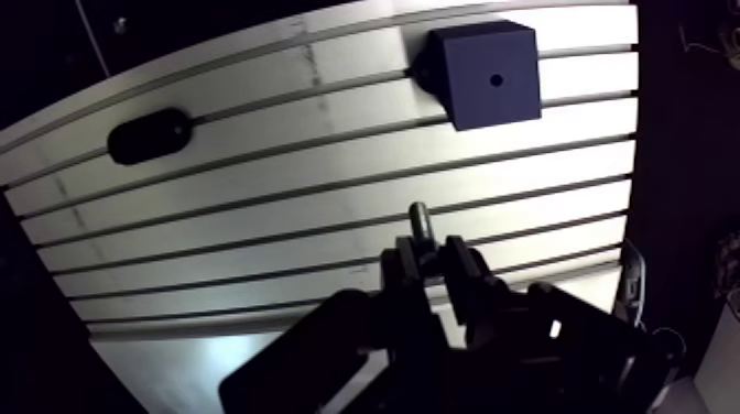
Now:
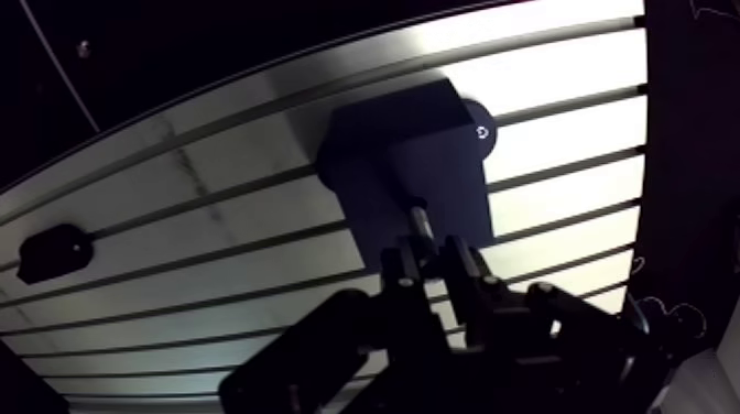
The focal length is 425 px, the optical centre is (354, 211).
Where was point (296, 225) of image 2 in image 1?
[386, 119]
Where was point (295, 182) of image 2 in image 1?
[394, 82]
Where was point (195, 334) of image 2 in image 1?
[264, 231]
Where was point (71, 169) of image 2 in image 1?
[197, 54]
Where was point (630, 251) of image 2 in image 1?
[629, 181]
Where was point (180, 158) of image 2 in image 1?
[305, 52]
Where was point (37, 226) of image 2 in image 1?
[137, 111]
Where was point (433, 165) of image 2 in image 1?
[510, 53]
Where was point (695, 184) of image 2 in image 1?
[678, 209]
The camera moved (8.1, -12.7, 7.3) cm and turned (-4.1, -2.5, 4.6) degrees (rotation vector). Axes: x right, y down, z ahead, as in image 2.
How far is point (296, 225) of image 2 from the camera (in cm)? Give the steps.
In image 1: (386, 119)
Lens distortion: small
With the camera's turn undone = (386, 119) rotated by (4.1, 2.5, -4.6) degrees = (397, 83)
Parallax in y = 83 - 225 = -142 px
Pixels from centre = 83 - 211 = -128 px
Depth = (focal length · move down - pixels from centre · move ahead) / parallax = (425 · (-12.7) - (-128) · 7.3) / (-142) = (-5397.5 - (-934.4)) / (-142) = -4463.1 / (-142) = 31.4 cm
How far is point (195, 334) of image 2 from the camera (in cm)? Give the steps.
In image 1: (264, 231)
Lens distortion: too large to triangulate
Depth by eye ≈ 39.0 cm
